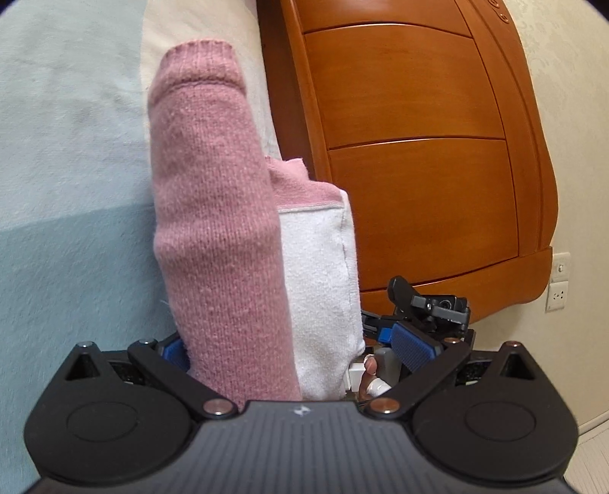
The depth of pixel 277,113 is 43.9 cm.
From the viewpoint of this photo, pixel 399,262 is 47.4 cm away.
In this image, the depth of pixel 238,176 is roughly 10.0 cm.
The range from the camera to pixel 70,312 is 8.2 cm.
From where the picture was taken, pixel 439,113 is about 42.4 cm away.
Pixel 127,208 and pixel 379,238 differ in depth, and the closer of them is pixel 127,208.
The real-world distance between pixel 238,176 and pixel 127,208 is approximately 6.8 cm.
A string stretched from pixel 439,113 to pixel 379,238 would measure 26.3 cm.
